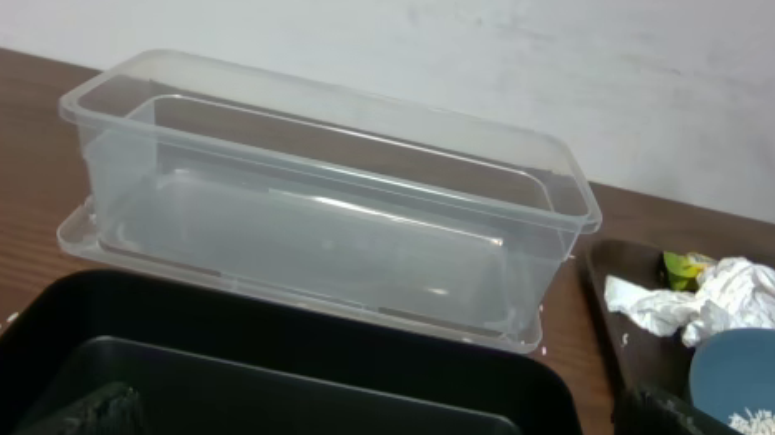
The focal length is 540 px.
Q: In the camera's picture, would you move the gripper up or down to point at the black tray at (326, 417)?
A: Down
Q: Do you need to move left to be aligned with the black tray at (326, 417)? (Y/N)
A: Y
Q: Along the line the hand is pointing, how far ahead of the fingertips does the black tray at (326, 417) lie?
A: Approximately 5 inches
